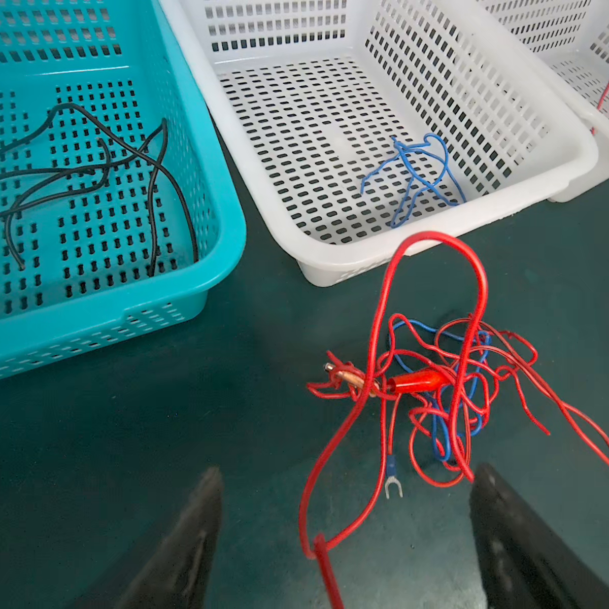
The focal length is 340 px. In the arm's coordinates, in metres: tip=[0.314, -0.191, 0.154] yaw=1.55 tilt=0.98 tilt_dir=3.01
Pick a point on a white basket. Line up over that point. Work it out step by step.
White basket: at (322, 77)
Where the gripper would land: (306, 492)
Gap right in the image ≈ 0.001 m
Gap up in the image ≈ 0.396 m
Image right, in the arm's axes = (cos(yaw), sin(yaw)) = (cos(1.55), sin(1.55)) = (0.021, 1.000)
Image up, in the arm's axes = (-sin(yaw), cos(yaw)) = (-1.000, 0.021)
Move = gap right · image right + gap up · image up = 0.001 · (0.021, 1.000) + 0.396 · (-1.000, 0.021) = (-0.396, 0.009) m
Goal = tip + move = (0.314, -0.191) + (-0.396, 0.009) = (-0.082, -0.182) m
Distance to move = √((-0.396)² + 0.009²) = 0.396 m
Lined up before the move (within 0.02 m)? 0.396 ≥ 0.02, so no
